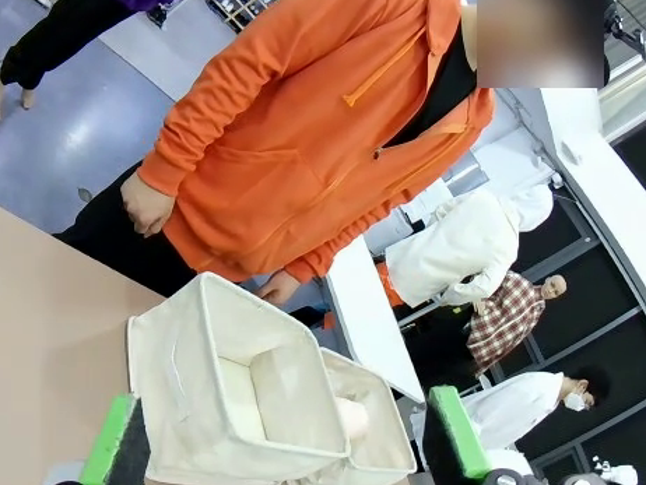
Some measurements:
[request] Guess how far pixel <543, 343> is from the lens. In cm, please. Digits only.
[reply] 429.8
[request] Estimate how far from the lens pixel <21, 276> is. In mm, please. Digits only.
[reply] 501
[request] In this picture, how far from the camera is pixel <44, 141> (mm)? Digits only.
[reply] 1853
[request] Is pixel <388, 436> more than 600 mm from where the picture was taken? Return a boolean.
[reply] true
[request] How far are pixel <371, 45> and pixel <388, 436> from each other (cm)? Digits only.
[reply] 73.0
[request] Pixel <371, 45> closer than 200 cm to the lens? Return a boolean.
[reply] true
